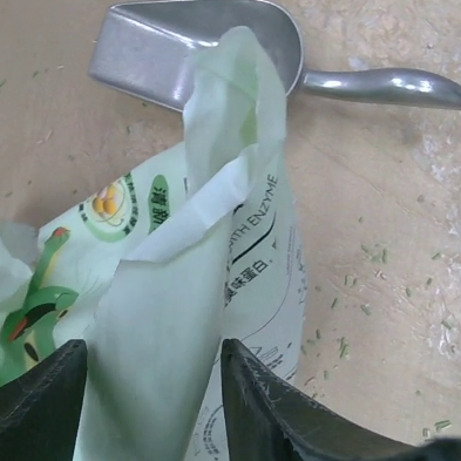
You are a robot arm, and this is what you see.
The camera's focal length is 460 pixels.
Distance of the metal scoop from the lens? I need it in cm. A rough figure will do.
31cm
Determine if the metal scoop is positioned left of the end effector.
yes
